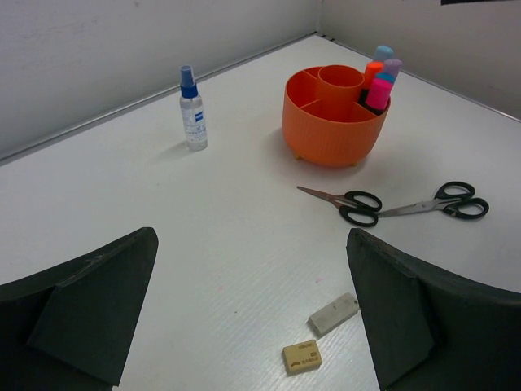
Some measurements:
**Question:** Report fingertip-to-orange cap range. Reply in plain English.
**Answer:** approx 359mm

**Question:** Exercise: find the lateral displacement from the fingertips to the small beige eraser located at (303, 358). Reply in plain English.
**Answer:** Roughly 43mm right.

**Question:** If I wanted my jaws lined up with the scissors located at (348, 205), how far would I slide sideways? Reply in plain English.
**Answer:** It comes to 120mm right.

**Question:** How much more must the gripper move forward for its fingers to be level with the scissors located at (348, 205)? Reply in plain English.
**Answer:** 181mm from the fingertips.

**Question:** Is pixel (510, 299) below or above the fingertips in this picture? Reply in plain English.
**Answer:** In the picture, pixel (510, 299) is below the fingertips.

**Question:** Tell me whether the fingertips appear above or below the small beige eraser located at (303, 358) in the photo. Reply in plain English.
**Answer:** The fingertips appear above the small beige eraser located at (303, 358) in the photo.

